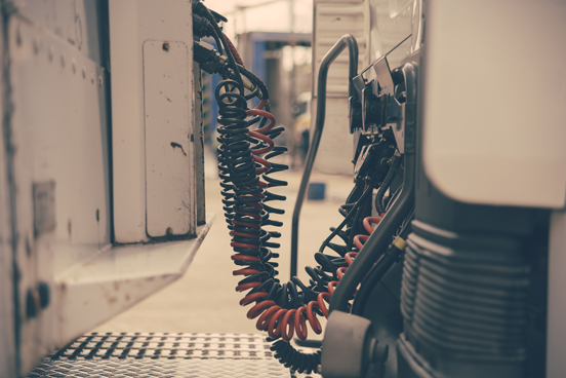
The actual length of the white plastic panel near (x=168, y=139) is close to 0.3 metres.
The actual length of the silver metal bar near (x=318, y=130) is close to 0.6 metres.
Weighing the spiral hose coil near (x=255, y=215) against the silver metal bar near (x=318, y=130) for camera distance, the nearer is the spiral hose coil.
In this image, the depth of the white plastic panel near (x=168, y=139) is roughly 1.3 metres.
Taking depth into account, the black coiled air hose near (x=295, y=357) and the white plastic panel near (x=168, y=139) are 0.5 metres apart.
